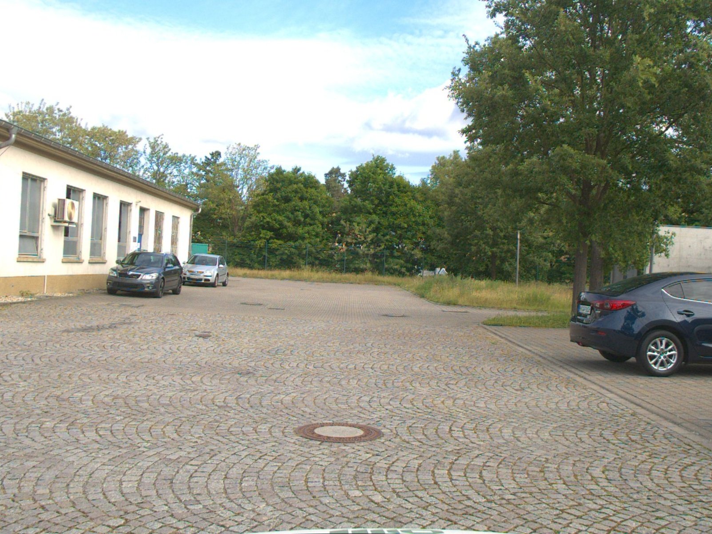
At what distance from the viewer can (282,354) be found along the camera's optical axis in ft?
36.9

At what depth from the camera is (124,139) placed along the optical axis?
218 feet

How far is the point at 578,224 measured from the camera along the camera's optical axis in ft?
61.7

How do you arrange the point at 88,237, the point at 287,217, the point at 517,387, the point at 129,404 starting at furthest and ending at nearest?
the point at 287,217
the point at 88,237
the point at 517,387
the point at 129,404

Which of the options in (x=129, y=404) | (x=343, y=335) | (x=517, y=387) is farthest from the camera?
(x=343, y=335)

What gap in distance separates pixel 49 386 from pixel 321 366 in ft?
12.0

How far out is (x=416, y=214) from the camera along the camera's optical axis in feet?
218

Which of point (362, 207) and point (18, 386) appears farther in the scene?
point (362, 207)

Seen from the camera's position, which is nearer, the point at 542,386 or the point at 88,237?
the point at 542,386

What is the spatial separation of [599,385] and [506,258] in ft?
150

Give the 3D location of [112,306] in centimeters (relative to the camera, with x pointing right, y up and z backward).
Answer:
(-636, -99, -1868)

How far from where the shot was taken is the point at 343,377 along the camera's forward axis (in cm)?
927

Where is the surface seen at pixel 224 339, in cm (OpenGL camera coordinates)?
(-233, -122, -1267)

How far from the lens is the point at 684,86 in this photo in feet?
53.2

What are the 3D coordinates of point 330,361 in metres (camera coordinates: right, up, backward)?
(-0.38, -1.33, -10.68)

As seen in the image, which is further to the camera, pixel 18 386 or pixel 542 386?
pixel 542 386

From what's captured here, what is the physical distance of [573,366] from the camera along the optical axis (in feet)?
35.8

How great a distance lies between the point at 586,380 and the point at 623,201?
418 inches

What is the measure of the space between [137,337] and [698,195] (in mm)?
12861

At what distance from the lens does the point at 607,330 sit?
416 inches

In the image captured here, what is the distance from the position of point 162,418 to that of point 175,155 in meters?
67.3

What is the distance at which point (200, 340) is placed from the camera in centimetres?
1242

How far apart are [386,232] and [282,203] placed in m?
10.3
